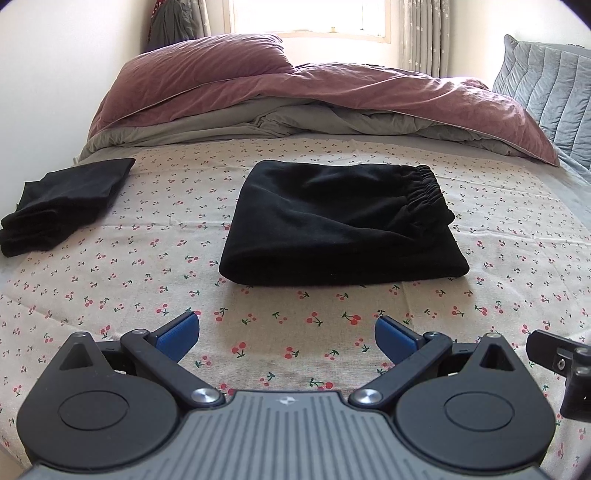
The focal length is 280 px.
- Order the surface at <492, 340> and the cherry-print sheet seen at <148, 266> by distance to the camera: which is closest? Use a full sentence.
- Weighing the surface at <492, 340> against the cherry-print sheet seen at <148, 266> for camera distance, the nearer is the surface at <492, 340>.
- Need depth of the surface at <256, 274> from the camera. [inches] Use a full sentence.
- The estimated depth of the surface at <256, 274> from the camera is 10.6 in.
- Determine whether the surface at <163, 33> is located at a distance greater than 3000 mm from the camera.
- No
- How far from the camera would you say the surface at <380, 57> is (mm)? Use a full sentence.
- The estimated depth of the surface at <380, 57> from the camera is 1887 mm.
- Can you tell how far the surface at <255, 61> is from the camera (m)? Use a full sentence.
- In this image, the depth of the surface at <255, 61> is roughly 0.639 m.
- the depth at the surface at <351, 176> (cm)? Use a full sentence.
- Seen from the camera, the surface at <351, 176> lies at a depth of 33.8 cm.
